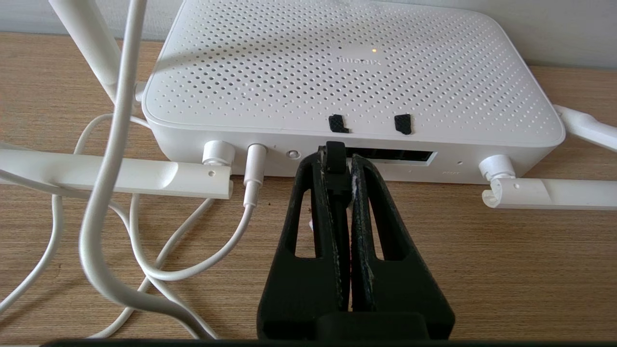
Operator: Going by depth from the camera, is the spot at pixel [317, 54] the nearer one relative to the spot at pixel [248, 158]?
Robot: No
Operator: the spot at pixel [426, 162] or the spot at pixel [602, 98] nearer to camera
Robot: Comparing the spot at pixel [426, 162] with the spot at pixel [602, 98], the nearer to the camera is the spot at pixel [426, 162].
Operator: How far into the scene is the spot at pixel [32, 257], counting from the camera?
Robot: The spot at pixel [32, 257] appears at a camera distance of 127 mm.
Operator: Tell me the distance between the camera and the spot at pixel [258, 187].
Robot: The camera depth at the spot at pixel [258, 187] is 130 mm.
